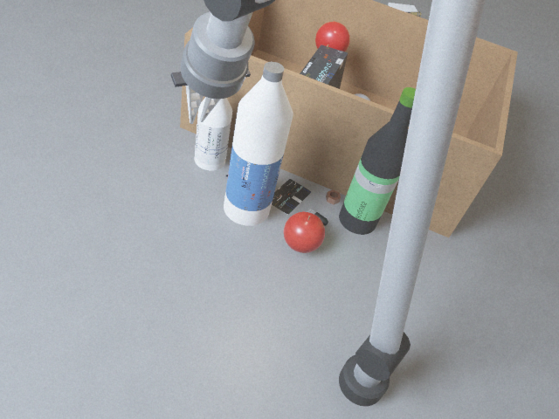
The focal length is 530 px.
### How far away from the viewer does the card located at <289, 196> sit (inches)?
41.5 in

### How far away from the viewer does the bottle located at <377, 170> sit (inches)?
35.5 in

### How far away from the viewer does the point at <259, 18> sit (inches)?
51.6 in

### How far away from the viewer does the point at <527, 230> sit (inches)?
43.7 in

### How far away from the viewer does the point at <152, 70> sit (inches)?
49.5 in

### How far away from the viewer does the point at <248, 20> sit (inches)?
21.7 in

